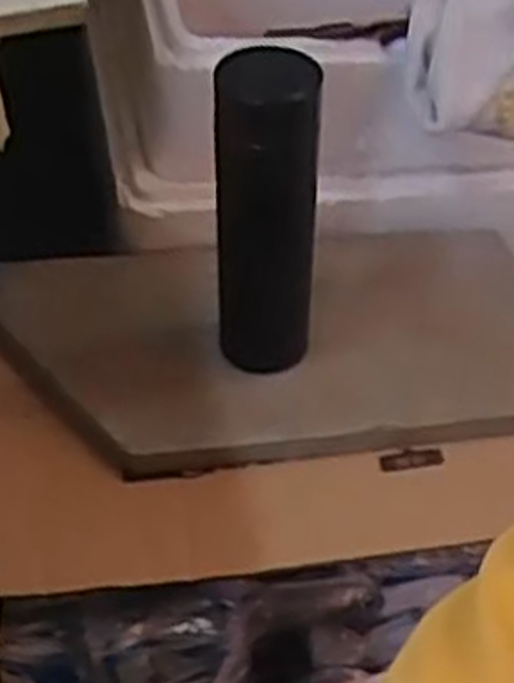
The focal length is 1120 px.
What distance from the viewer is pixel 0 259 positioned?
829 mm

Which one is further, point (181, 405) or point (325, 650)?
point (325, 650)

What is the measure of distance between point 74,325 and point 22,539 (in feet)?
0.627

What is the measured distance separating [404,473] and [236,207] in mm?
203

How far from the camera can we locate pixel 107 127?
883mm

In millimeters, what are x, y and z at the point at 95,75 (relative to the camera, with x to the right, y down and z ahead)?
(-125, -205, 909)

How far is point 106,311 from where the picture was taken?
2.669ft

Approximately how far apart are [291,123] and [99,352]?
233 mm

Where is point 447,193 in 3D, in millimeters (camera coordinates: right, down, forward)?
(148, -114, 879)

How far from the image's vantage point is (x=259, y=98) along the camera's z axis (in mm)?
630

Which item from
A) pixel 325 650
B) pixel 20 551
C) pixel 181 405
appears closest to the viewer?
pixel 20 551

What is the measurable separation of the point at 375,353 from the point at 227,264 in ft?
0.441

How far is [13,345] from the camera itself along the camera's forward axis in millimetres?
784

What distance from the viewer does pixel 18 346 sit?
2.563 feet

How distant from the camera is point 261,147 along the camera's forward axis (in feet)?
2.131

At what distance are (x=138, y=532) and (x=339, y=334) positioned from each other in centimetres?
20.6

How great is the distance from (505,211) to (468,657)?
640mm

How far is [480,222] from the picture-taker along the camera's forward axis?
2.913ft

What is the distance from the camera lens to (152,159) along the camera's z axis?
2.759 feet

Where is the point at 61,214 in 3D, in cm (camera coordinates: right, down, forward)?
(-14.1, -9.0, 83.3)

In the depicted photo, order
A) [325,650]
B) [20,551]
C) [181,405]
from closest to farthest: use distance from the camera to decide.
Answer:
[20,551] < [181,405] < [325,650]

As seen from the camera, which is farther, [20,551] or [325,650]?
[325,650]

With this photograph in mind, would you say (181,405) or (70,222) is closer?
(181,405)
